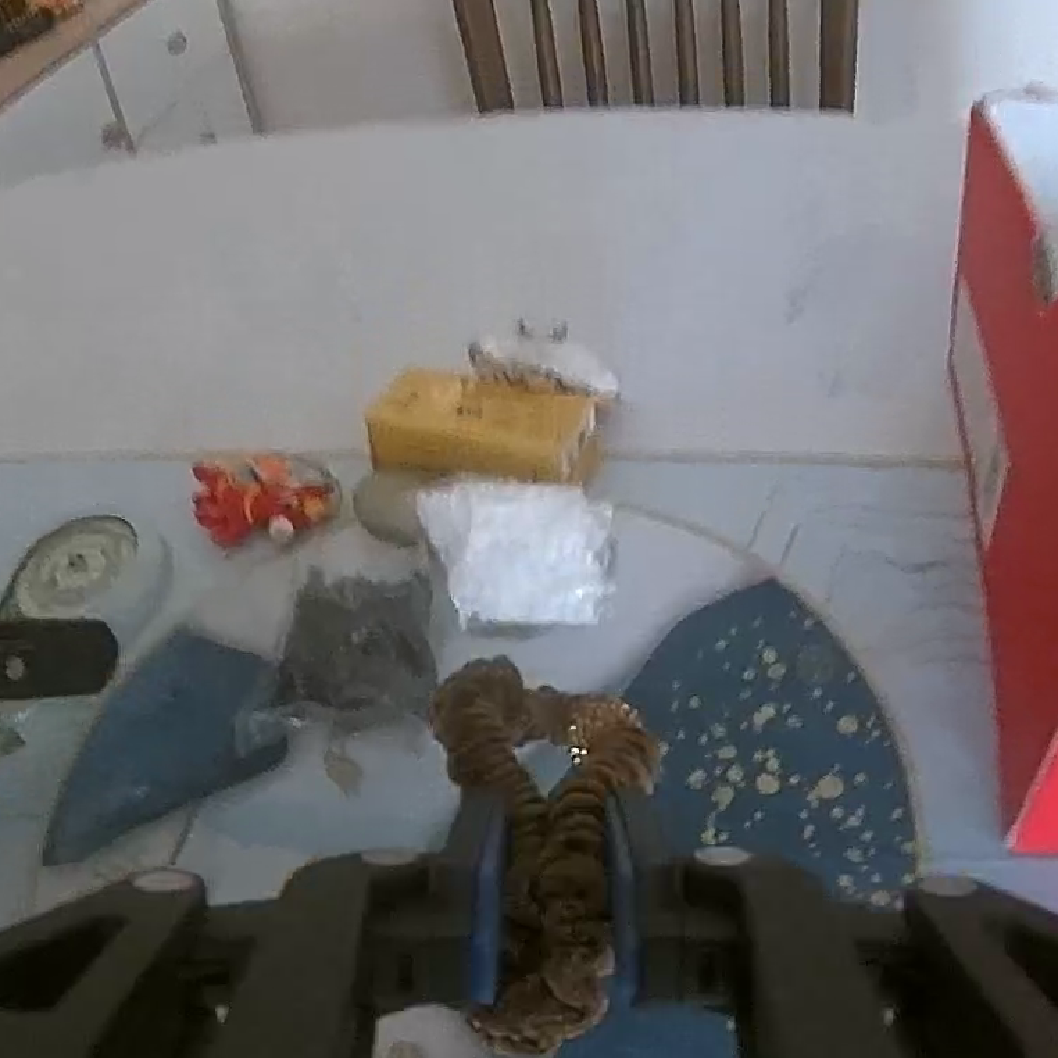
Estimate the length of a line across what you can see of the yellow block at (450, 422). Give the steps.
True span ≈ 7.6 cm
Edge pixels: (367, 415), (598, 435)
Span in the image = √((598 − 367)² + (435 − 415)²) = 232 px
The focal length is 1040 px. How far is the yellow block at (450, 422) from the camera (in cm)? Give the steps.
Distance = focal length × true span / span in the image = 1040 × 7.6 / 232 = 34.1 cm
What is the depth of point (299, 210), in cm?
51.9
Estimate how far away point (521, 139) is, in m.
0.54
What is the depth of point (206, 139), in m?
1.12
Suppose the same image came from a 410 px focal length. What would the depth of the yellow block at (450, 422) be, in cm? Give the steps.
Distance = focal length × true span / span in the image = 410 × 7.6 / 232 = 13.4 cm
